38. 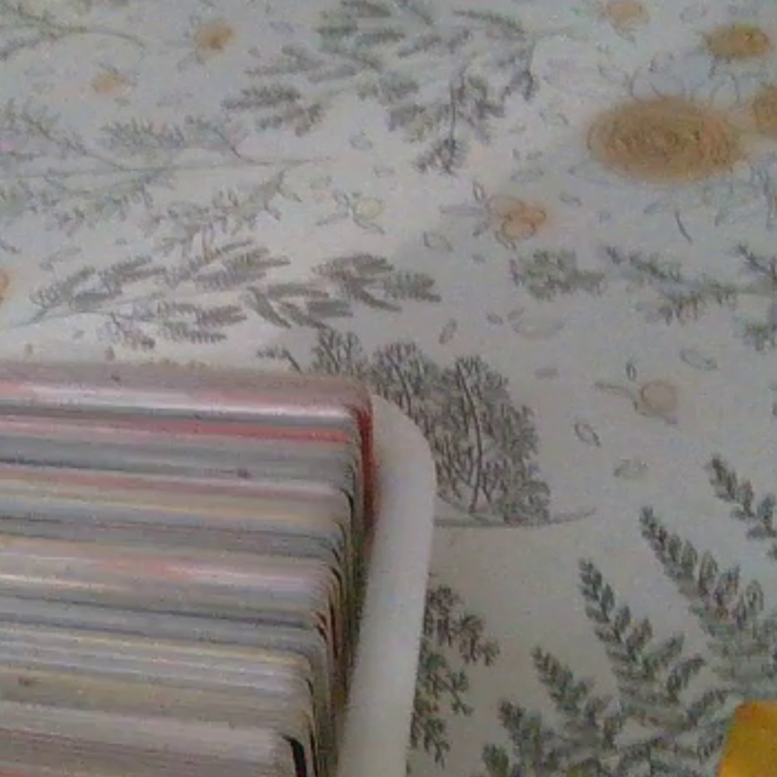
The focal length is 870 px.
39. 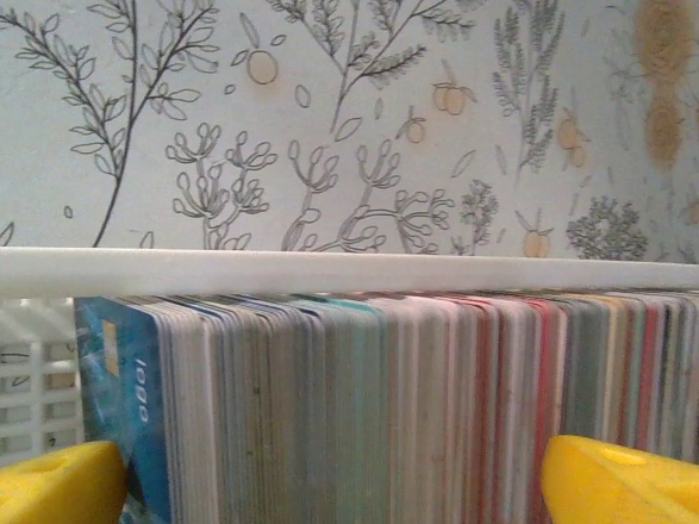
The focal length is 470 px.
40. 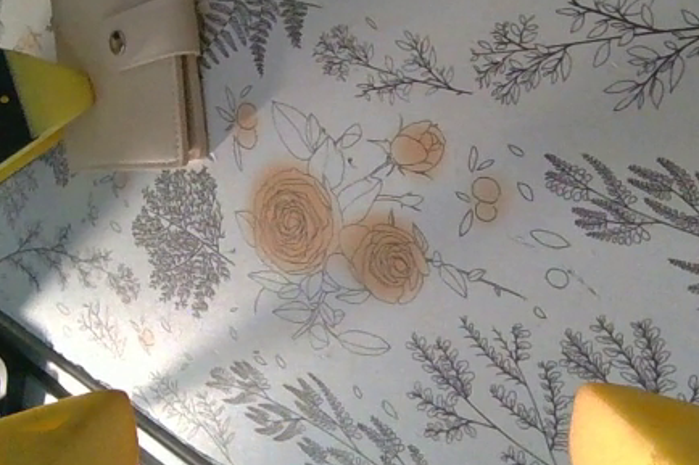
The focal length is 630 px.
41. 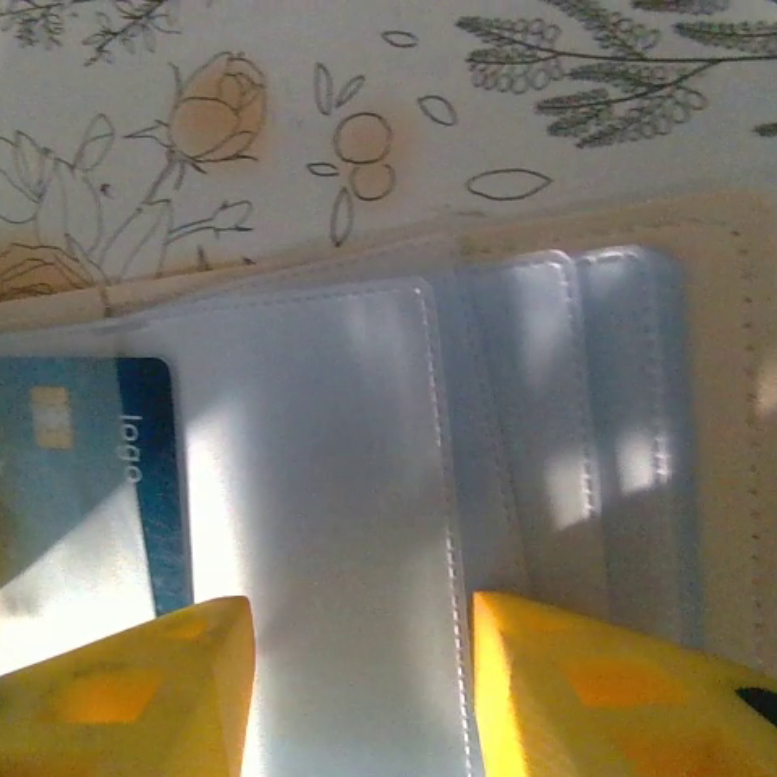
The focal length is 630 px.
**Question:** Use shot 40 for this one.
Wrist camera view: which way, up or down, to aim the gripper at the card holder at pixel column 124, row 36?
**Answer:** up

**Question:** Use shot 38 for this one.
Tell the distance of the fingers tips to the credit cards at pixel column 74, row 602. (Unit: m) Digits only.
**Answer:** 0.038

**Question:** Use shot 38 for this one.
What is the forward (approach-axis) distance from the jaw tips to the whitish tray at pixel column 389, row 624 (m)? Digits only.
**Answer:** 0.028

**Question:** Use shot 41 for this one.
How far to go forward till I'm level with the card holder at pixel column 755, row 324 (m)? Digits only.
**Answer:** 0.007

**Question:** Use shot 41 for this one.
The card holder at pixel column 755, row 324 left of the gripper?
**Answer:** no

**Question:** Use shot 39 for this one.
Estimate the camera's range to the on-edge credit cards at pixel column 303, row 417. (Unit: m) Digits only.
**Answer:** 0.084

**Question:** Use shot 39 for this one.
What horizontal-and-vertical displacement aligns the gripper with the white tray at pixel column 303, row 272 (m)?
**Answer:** left: 0.006 and up: 0.033

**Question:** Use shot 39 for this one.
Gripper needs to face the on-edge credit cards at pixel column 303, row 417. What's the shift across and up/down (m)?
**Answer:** left: 0.006 and up: 0.014

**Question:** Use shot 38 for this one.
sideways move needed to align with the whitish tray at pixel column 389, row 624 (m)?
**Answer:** right: 0.014

